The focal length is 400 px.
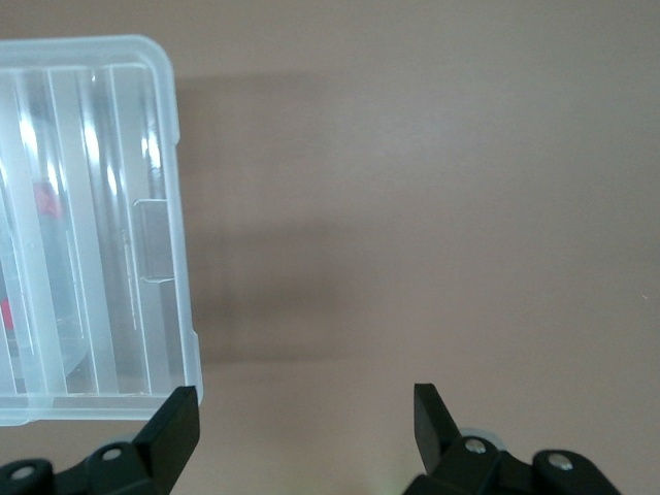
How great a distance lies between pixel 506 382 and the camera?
0.603 metres

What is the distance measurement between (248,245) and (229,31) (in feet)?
0.964

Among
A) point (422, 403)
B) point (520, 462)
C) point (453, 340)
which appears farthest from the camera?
point (453, 340)

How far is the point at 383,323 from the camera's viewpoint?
59.5cm

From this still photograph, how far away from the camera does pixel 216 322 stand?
610 mm

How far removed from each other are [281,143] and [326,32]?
0.158 metres

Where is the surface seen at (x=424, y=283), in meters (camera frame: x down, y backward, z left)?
(0.049, -0.582, -0.134)

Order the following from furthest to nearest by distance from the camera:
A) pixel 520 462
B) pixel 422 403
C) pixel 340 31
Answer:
pixel 340 31 > pixel 422 403 > pixel 520 462

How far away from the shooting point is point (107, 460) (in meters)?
0.104

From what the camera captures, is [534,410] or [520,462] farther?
[534,410]

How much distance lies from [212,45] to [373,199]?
0.995 feet

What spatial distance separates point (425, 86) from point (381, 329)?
34.9cm

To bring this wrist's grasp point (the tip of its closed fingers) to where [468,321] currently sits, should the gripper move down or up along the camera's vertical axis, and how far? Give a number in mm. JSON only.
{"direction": "down", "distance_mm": 47}

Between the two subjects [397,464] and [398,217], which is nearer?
[398,217]

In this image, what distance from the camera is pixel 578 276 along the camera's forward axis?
1.871 ft

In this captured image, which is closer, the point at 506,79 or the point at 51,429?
the point at 506,79

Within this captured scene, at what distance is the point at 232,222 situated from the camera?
0.581 metres

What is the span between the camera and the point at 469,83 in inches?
20.89

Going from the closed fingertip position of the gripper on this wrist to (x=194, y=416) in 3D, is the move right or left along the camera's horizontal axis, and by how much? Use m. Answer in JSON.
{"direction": "left", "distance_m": 0.041}

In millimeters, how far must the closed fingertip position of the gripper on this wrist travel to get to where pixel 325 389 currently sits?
482

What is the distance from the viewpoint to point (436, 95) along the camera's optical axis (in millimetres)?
536

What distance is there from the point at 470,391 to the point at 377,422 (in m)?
0.151

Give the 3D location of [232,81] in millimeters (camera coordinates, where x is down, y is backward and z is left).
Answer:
(-230, -546, 138)

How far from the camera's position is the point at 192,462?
654 mm

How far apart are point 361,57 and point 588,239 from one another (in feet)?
1.332

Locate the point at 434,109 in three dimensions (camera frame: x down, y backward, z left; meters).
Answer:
(-0.189, -0.539, -0.138)

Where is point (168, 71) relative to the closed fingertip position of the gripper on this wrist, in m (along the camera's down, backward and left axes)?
(-0.226, -0.207, 0.143)
